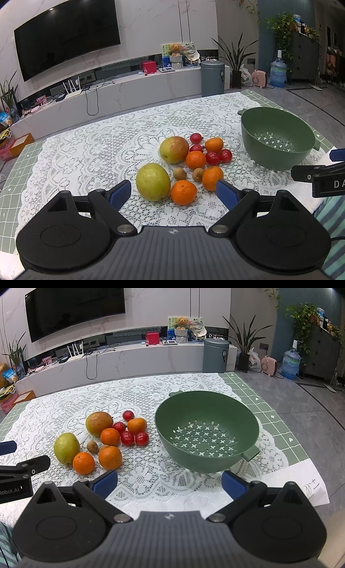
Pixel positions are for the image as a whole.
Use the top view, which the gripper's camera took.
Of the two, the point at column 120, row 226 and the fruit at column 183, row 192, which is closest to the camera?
The point at column 120, row 226.
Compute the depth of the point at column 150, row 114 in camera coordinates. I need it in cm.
Approximately 58.8 cm.
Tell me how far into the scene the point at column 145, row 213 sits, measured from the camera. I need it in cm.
Approximately 27.5 cm.
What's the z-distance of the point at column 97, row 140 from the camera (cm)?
Approximately 49.0 cm.
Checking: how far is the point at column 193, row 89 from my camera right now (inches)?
Approximately 68.6 in.
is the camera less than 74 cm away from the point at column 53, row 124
No.
